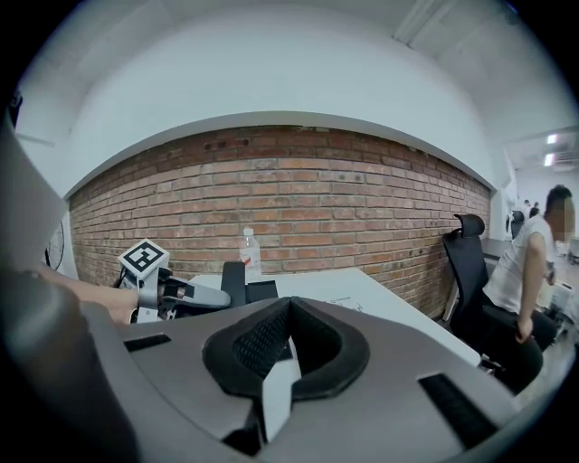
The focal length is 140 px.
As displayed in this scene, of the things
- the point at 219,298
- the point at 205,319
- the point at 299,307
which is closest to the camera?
the point at 205,319

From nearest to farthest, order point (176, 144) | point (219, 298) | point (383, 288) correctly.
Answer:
point (219, 298), point (383, 288), point (176, 144)

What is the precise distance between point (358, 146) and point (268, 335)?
2.652 feet

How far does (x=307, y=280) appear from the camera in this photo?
1.823ft

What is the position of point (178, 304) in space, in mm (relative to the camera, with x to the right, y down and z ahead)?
(-165, 109, 153)

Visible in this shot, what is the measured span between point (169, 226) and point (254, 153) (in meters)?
0.567

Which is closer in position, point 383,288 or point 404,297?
point 383,288

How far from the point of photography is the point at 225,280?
240 mm

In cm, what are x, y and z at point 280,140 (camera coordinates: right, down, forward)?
(-4.7, -42.0, 57.2)

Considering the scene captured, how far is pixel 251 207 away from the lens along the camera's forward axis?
59.3 centimetres

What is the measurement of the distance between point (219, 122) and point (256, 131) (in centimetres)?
17.6

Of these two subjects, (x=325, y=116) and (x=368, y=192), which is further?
(x=368, y=192)

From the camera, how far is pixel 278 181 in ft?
1.942

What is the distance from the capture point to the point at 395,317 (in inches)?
10.06

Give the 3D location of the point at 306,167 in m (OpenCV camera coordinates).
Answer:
(0.070, -0.288, 0.594)

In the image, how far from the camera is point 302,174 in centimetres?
59.6

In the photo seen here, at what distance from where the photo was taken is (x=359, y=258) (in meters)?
0.653

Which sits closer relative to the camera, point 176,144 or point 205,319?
point 205,319

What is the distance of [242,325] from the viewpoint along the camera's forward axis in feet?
0.205

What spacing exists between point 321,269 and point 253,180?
1.729 feet

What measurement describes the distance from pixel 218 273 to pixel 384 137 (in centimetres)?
109.9

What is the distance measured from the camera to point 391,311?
0.284 m

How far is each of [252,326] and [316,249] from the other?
58.7cm
